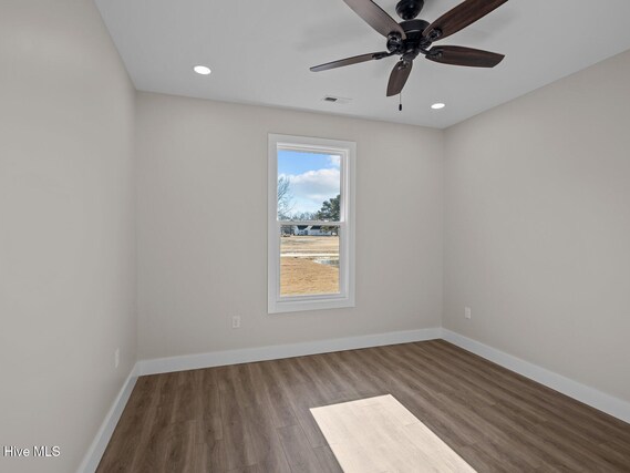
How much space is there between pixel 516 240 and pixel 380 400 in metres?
2.05

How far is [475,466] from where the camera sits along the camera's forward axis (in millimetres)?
1856

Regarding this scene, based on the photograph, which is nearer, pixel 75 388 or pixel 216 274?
pixel 75 388

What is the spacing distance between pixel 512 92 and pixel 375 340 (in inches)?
118

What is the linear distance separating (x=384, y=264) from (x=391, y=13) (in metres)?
2.64

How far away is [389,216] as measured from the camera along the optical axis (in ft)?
12.8

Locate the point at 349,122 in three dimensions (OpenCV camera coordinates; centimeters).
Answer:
(40, -134, 372)

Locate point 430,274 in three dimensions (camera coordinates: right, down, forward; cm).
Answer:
(150, 49, 412)

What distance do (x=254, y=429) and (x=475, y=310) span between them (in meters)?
2.74

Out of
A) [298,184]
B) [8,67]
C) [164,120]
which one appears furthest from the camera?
[298,184]

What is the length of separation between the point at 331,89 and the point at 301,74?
372 millimetres

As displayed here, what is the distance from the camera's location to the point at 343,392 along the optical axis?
2722 millimetres

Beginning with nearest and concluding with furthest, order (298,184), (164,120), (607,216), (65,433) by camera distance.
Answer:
(65,433) < (607,216) < (164,120) < (298,184)

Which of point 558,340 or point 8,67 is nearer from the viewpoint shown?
point 8,67

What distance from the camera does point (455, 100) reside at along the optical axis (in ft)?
10.5

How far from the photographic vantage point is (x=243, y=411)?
2.42 meters

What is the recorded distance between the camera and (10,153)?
103cm

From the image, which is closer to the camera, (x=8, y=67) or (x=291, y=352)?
(x=8, y=67)

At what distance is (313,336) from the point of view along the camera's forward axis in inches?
142

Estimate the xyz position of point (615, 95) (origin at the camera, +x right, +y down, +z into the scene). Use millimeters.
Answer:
(2269, -1063, 2397)

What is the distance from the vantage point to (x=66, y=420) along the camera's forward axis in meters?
1.44

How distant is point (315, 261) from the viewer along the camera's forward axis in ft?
12.1

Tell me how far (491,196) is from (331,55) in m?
2.27
